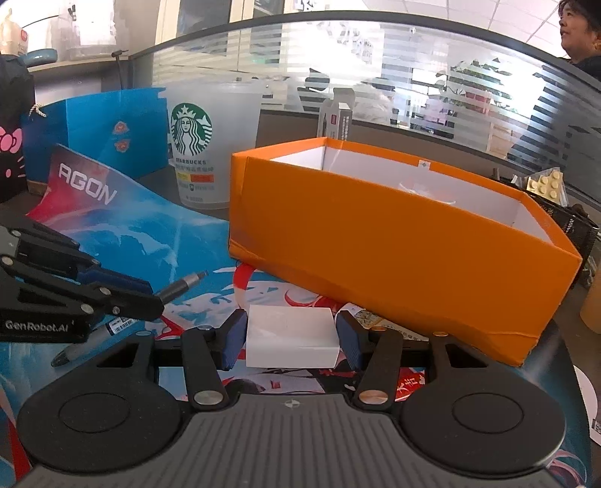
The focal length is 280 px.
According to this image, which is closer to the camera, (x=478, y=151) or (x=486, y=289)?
(x=486, y=289)

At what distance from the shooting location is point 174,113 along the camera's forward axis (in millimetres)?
312

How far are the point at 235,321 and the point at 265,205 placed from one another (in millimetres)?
122

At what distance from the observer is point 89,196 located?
0.369m

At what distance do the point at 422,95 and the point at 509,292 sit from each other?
0.377m

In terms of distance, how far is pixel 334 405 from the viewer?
5.4 centimetres

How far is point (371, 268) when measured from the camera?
0.191 meters

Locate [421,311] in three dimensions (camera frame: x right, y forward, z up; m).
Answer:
(0.094, 0.182, -0.044)

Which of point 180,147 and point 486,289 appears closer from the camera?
point 486,289

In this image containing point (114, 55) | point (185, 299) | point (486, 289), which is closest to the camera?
point (486, 289)

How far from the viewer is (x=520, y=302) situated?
0.139m

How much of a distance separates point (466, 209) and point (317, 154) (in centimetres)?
21.0

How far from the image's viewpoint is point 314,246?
0.210m

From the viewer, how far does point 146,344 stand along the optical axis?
0.077 m

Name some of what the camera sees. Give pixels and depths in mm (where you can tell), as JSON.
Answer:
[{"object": "white rectangular block", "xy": [290, 335], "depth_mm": 130}, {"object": "open orange box", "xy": [395, 232], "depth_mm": 172}, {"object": "blue paper bag", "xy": [104, 132], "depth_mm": 395}, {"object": "person", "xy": [578, 38]}]

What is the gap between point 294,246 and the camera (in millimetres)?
221

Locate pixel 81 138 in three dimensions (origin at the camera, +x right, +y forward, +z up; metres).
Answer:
(-0.350, 0.347, 0.186)

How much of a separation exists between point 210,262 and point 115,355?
7.72 inches
